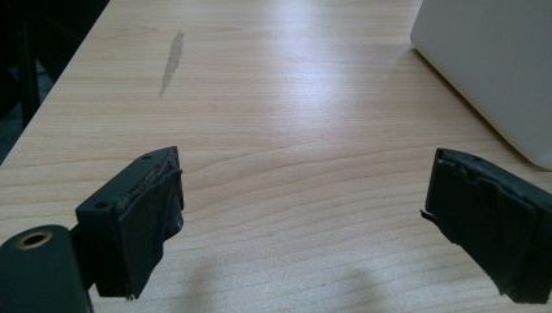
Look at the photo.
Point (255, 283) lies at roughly 11 cm from the camera.
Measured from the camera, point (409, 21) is 29 cm away.
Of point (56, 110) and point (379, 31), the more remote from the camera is point (379, 31).
